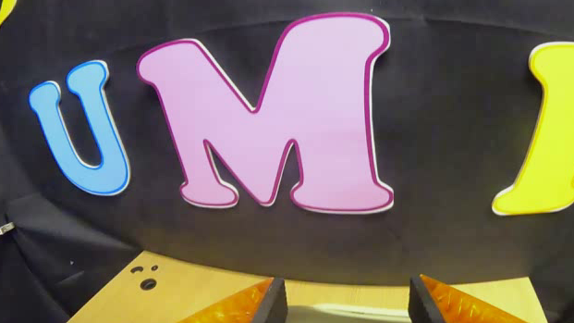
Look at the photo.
Q1. If I'm looking through this camera, how far away is the wooden tabletop at (171, 291)?
a) 67.3 cm
b) 125.2 cm
c) 433.8 cm
d) 233.1 cm
A1. a

Q2. Which one's nearer, pixel (98, 226) or pixel (154, 138)?
a) pixel (98, 226)
b) pixel (154, 138)
A2. b

Q3. Work out which of pixel (381, 298) and pixel (155, 262) is closer to the camera.
a) pixel (155, 262)
b) pixel (381, 298)
A3. b

Q4. So how far away from us is pixel (295, 153) in this picture?
a) 75.7 cm
b) 18.9 cm
c) 151.5 cm
d) 37.8 cm
A4. d

